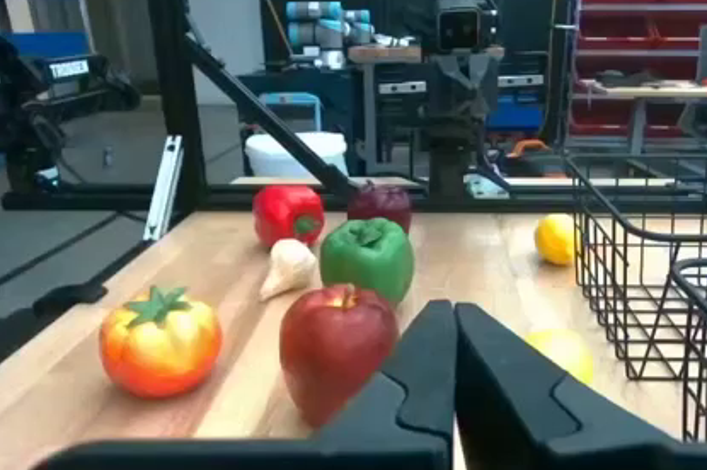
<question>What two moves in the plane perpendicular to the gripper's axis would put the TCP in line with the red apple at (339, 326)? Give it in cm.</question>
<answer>4.9cm to the left; 11.0cm down</answer>
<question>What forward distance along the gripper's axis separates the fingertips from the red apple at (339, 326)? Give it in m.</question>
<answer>about 0.187m</answer>
